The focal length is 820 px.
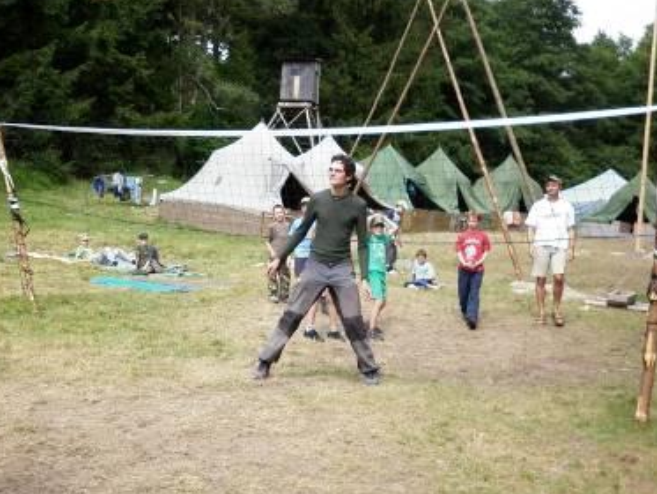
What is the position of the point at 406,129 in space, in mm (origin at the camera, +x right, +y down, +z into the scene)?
(704, -1077, 7786)

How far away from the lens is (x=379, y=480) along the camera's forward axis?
14.7 ft

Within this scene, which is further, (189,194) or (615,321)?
(189,194)

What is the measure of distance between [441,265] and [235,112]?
61.9 ft

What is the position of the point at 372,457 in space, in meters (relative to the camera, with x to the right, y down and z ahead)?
(0.26, 1.24, 4.84)

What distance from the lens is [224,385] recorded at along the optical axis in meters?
6.32

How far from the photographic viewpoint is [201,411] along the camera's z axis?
219 inches

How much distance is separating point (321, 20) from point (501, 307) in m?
32.7

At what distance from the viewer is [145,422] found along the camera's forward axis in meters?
5.27

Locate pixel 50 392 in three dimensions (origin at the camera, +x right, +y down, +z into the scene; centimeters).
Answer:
(-206, 108, 589)

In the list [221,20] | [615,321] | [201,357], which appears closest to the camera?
[201,357]

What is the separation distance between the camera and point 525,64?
1793 inches

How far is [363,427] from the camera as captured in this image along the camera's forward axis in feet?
17.7

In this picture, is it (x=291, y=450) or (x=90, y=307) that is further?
(x=90, y=307)

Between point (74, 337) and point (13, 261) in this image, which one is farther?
point (13, 261)

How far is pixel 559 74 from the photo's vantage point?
47.2 m

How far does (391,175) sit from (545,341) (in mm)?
17636

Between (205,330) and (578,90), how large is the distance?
42315 millimetres

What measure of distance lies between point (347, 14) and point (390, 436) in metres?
37.7

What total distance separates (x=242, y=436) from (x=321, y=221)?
2010 mm

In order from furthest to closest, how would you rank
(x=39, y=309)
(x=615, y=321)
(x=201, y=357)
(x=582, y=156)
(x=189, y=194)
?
(x=582, y=156), (x=189, y=194), (x=615, y=321), (x=39, y=309), (x=201, y=357)

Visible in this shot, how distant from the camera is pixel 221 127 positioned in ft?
108

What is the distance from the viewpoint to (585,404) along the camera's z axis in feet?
21.0
